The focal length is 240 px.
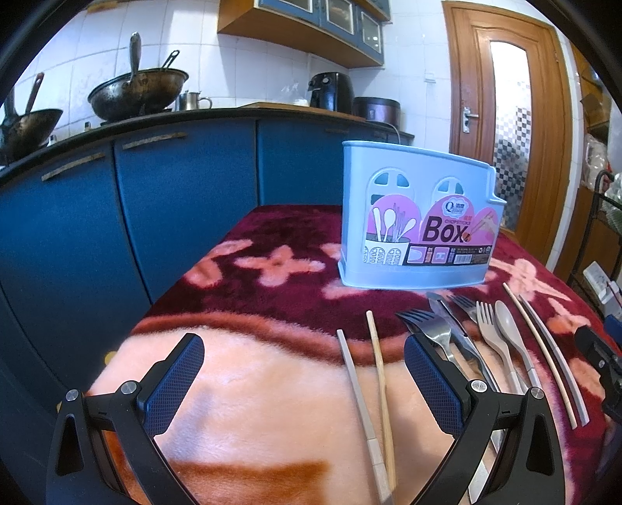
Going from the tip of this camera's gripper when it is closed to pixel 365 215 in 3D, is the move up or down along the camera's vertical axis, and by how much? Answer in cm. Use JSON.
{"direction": "up", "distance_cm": 7.9}

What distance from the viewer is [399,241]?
0.688 ft

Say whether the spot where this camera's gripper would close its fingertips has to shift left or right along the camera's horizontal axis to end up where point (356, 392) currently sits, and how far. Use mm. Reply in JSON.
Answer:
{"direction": "right", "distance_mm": 30}

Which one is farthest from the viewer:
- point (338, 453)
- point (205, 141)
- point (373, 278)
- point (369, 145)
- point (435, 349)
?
point (205, 141)

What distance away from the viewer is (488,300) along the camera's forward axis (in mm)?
196

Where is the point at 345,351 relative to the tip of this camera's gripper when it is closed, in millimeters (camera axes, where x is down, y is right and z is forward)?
(22, 26, 21)

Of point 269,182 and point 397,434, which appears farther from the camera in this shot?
point 269,182

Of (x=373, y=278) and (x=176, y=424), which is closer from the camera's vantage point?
(x=176, y=424)

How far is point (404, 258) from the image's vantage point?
0.217 metres

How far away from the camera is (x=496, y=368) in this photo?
124 mm

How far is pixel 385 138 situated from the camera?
1106 millimetres

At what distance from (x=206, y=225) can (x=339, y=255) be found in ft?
1.353

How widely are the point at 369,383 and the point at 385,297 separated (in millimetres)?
100

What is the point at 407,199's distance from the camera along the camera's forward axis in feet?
0.622

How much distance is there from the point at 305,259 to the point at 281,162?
50.5 cm

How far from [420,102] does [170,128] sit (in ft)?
5.003

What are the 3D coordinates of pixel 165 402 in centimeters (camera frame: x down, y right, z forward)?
(5.0, -5.2, 6.7)

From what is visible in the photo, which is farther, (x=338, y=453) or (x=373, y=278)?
(x=373, y=278)

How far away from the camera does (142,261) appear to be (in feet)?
1.529

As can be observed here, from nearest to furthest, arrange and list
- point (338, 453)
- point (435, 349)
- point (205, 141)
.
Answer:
point (338, 453) < point (435, 349) < point (205, 141)

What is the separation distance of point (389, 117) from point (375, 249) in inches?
54.47

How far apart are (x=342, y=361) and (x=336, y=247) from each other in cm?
19.5

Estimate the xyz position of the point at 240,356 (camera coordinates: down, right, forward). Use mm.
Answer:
(60, -43, 147)

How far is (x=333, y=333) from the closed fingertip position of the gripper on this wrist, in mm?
47

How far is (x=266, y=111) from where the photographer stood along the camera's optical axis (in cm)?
54.5

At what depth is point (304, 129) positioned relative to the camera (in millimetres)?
692

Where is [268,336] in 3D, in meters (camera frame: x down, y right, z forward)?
(0.050, -0.027, 0.165)
